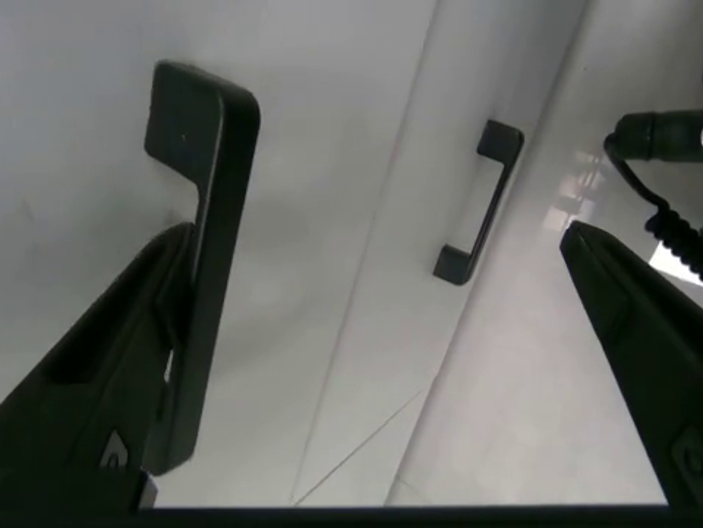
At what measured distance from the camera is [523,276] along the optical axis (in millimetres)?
449

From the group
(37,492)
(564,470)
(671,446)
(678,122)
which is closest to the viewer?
(37,492)

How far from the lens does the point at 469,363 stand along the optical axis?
1.633 ft

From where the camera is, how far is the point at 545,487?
1.575 ft

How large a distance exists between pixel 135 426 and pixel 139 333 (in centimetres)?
1.7

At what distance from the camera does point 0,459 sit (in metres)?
0.065

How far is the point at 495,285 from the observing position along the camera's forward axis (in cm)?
46.4

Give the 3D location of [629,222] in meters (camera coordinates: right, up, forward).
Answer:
(0.231, 0.035, 0.400)

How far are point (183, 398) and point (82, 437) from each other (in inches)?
2.04

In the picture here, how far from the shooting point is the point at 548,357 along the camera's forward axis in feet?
1.483

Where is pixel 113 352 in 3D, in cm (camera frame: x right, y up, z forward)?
(-4.1, -1.5, 8.3)

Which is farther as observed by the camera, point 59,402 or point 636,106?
point 636,106

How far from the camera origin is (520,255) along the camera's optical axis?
1.466ft

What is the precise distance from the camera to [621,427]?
1.407 ft

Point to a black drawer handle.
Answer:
(201, 294)

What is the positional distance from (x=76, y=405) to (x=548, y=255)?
16.87 inches

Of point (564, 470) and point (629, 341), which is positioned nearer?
point (629, 341)

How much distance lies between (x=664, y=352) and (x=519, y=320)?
38.8 centimetres
